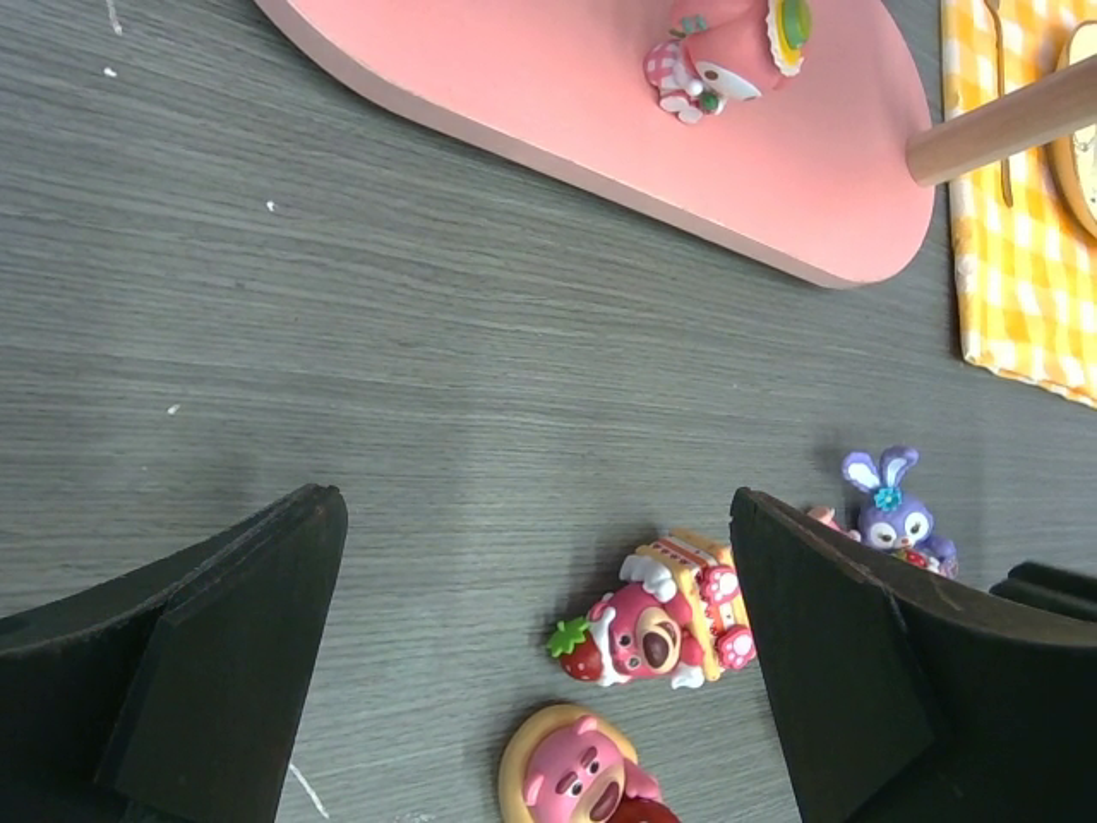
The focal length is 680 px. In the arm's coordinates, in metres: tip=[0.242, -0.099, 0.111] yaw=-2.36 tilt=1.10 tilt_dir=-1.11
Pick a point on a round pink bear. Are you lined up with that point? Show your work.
Round pink bear: pixel (580, 775)
Where the gripper would land, going straight down: (387, 501)
Gap right in the image ≈ 0.058 m
Gap up in the image ≈ -0.091 m
Image right, in the arm's axes = (cos(yaw), sin(yaw)) = (cos(-2.36), sin(-2.36)) = (-0.710, -0.704)
Image up, in the arm's axes = (-sin(yaw), cos(yaw)) = (0.704, -0.710)
Move = gap right × image right + gap up × image up = 0.058 × (-0.710, -0.704) + (-0.091) × (0.704, -0.710) = (-0.105, 0.024) m
Goal = tip + move = (0.242, -0.099) + (-0.105, 0.024) = (0.137, -0.075) m
Length of the move = √((-0.105)² + 0.024²) = 0.108 m
Lined up (within 0.02 m)? 0.108 ≥ 0.02, so no
